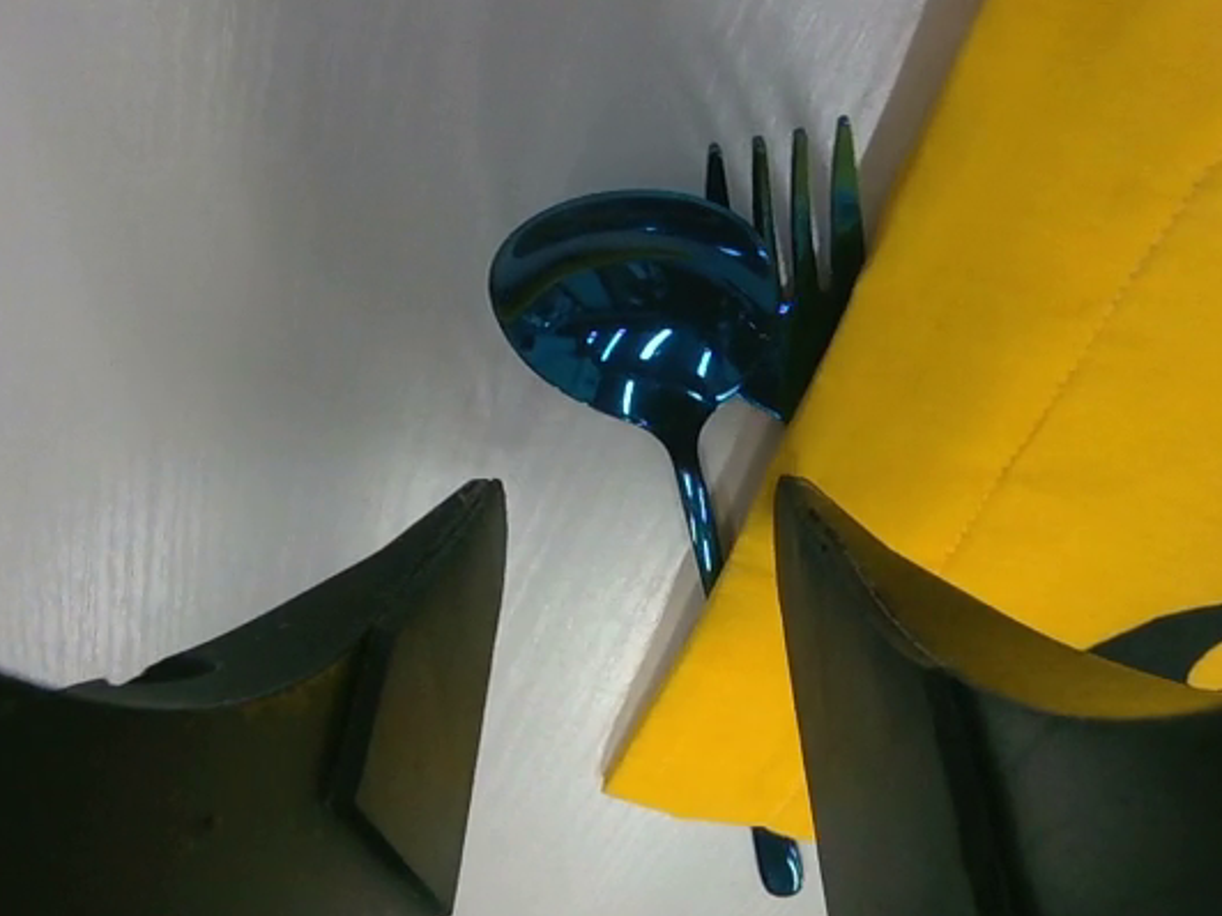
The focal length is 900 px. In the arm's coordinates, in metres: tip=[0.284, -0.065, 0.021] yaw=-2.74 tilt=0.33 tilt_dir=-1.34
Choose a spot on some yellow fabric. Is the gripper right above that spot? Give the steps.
Yellow fabric: at (1082, 401)
Spot straight below the gripper: (634, 474)
Gap right in the picture ~ 0.074 m
Gap up in the picture ~ 0.014 m
Picture right, in the arm's axes = (cos(yaw), sin(yaw)) = (cos(-2.74), sin(-2.74)) = (-0.920, -0.391)
Picture up, in the arm's axes = (-sin(yaw), cos(yaw)) = (0.391, -0.920)
Move = gap right * picture right + gap up * picture up = 0.074 * (-0.920, -0.391) + 0.014 * (0.391, -0.920) = (-0.063, -0.042) m
New position = tip + move = (0.284, -0.065) + (-0.063, -0.042) = (0.221, -0.107) m
Distance to move = sqrt((-0.063)**2 + (-0.042)**2) = 0.076 m
Lined up (within 0.02 m)? 0.076 >= 0.02, so no
